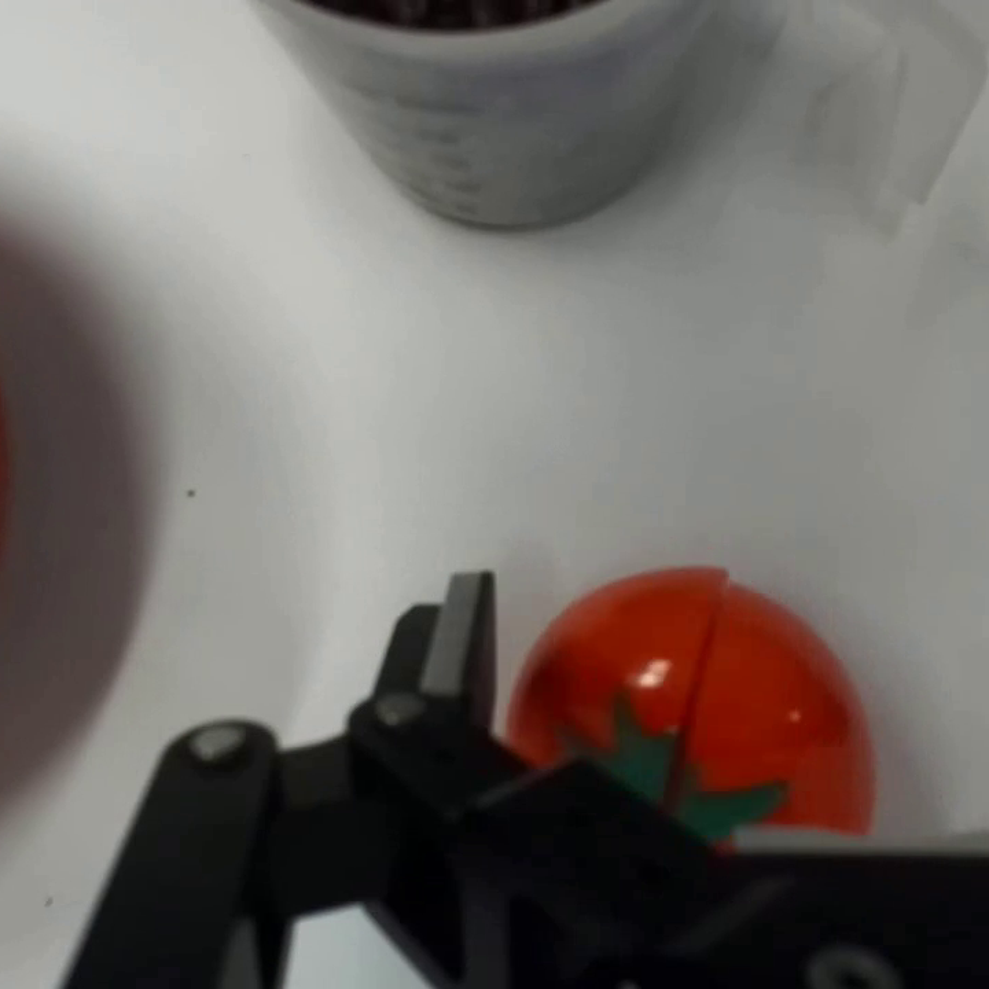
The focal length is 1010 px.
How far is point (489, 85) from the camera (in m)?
0.125
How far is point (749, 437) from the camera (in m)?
0.195
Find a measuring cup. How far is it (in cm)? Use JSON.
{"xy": [504, 118], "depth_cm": 13.7}
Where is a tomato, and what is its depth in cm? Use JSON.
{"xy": [681, 684], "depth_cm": 15.5}
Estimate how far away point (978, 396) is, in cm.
19.4
